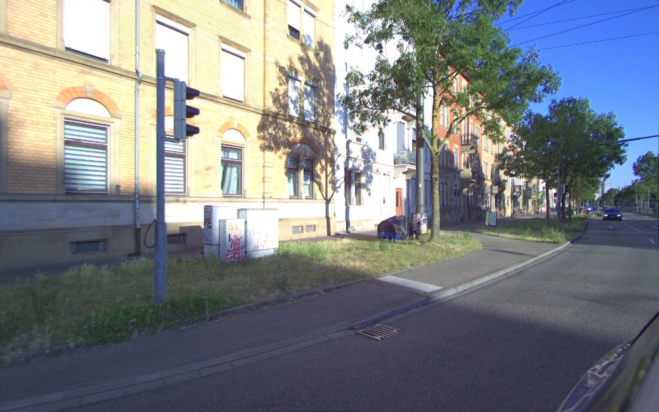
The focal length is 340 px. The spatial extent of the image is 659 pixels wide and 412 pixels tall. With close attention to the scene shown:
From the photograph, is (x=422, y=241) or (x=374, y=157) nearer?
(x=422, y=241)

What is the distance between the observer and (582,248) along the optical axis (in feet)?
42.4

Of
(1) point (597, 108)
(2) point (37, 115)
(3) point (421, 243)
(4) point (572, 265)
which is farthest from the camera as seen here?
(1) point (597, 108)

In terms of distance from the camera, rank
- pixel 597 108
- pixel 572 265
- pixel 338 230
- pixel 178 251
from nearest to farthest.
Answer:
pixel 572 265, pixel 178 251, pixel 338 230, pixel 597 108

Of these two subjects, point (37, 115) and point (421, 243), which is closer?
point (37, 115)

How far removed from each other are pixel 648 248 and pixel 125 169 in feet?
59.9

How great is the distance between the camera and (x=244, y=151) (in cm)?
1327

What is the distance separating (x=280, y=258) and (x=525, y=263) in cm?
677

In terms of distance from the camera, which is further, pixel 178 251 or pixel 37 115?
pixel 178 251

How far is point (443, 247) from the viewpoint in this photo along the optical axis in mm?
11056

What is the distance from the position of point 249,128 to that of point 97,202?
5.89m

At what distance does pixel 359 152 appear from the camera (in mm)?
19659

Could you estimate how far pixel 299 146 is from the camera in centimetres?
1550

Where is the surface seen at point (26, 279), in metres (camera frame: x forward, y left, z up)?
(6.49, 5.69, -1.42)

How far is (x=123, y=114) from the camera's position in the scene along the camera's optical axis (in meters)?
9.76

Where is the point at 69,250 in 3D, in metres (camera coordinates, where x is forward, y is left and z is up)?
(8.69, 6.51, -1.20)

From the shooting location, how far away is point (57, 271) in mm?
7578

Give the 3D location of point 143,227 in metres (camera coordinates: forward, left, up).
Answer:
(10.12, 5.39, -0.72)

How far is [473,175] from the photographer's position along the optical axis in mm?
34526

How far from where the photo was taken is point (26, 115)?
8095mm

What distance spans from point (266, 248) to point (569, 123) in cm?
1775

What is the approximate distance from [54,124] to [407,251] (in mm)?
10043

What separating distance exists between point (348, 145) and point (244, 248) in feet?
36.6
